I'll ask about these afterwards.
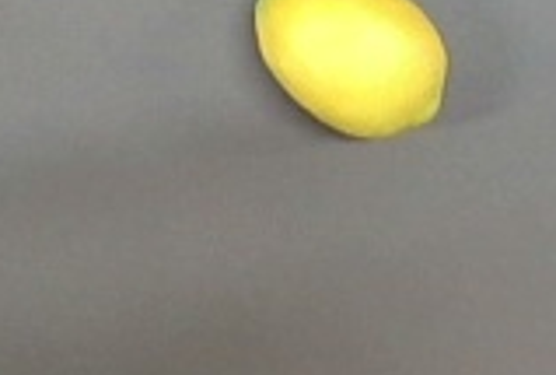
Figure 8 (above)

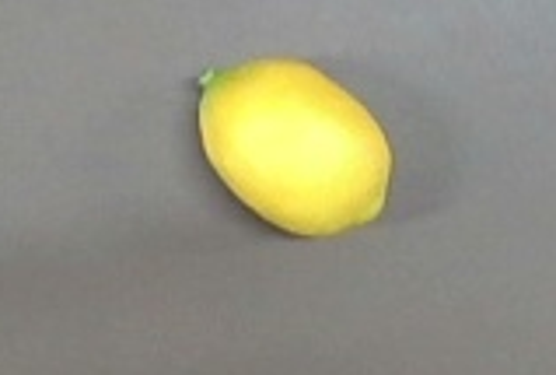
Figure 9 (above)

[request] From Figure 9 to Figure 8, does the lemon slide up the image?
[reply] yes
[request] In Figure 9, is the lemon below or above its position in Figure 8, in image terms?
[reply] below
